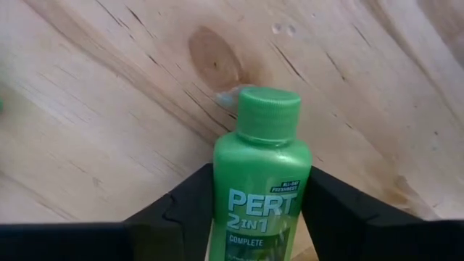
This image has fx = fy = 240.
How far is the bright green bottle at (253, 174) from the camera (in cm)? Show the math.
Actual span ~ 3.4 cm
Opposite edges: (214, 173), (307, 177)
Span in the image = sqrt((307 - 214)**2 + (177 - 173)**2) = 93 px
Distance = focal length * actual span / span in the image = 240 * 3.4 / 93 = 8.8 cm
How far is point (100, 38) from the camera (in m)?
0.089
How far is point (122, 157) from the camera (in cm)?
10.8
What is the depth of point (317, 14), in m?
0.085
